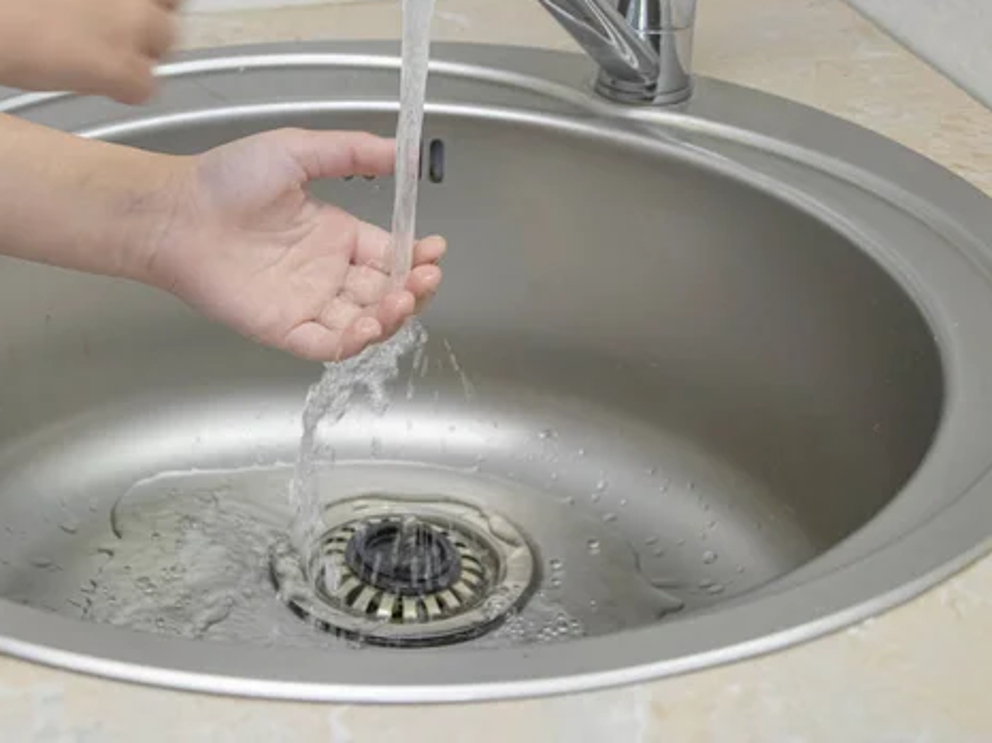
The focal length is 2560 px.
[INFO] real length of the drain strainer basket near [409, 571] (cm): 11.2
